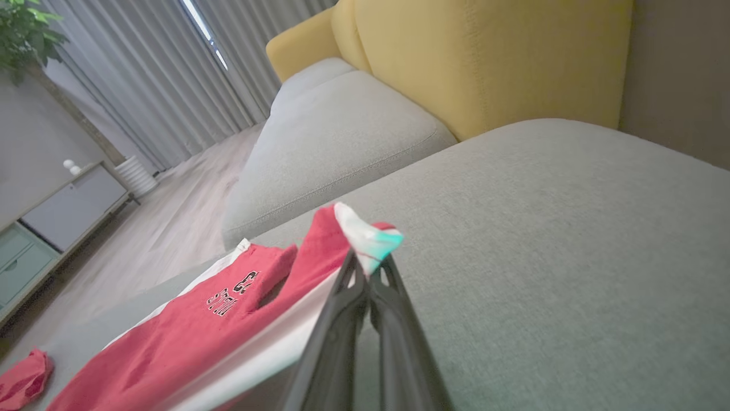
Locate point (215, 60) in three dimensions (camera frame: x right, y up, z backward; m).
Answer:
(-1.609, 1.804, -2.953)

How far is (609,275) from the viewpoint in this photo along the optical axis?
0.187 meters

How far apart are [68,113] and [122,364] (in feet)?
11.200

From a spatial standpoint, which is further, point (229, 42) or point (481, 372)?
point (229, 42)

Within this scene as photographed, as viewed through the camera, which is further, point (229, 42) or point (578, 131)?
point (229, 42)

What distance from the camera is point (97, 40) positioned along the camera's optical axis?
265.8 centimetres

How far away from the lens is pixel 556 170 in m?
0.285

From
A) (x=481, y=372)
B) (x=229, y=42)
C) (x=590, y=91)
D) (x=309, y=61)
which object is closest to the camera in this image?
(x=481, y=372)

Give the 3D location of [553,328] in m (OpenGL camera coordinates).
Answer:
(0.119, -0.063, -0.176)

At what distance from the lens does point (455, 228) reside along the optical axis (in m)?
0.269

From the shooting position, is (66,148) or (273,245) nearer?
(273,245)

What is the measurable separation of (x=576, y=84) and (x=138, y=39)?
3.868 meters

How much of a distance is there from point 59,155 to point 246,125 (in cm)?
172.8

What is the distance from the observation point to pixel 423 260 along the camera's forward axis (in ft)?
0.829

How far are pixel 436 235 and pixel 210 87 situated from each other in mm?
3682

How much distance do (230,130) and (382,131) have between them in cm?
336.8

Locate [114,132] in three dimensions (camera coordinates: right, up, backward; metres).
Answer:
(-2.767, 1.064, -2.995)

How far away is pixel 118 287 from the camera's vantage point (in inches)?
55.85

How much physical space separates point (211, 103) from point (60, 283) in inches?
89.01

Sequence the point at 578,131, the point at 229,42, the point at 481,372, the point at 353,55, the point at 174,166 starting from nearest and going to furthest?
the point at 481,372 < the point at 578,131 < the point at 353,55 < the point at 229,42 < the point at 174,166

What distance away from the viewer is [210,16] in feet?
8.980

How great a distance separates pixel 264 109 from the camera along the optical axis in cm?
328.4

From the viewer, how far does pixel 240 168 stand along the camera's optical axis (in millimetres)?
2137
